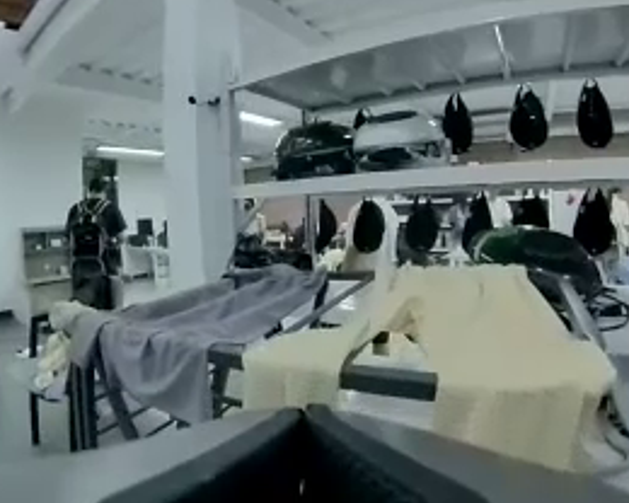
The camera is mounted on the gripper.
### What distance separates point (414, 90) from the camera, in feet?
5.0 ft

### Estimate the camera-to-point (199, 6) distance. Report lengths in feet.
4.2 ft

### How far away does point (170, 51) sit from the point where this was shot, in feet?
4.5 ft

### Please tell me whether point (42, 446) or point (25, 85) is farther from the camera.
point (25, 85)

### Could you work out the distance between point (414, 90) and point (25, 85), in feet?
11.3 ft

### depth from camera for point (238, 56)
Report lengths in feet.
4.8 ft

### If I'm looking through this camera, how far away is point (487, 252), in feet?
3.5 ft

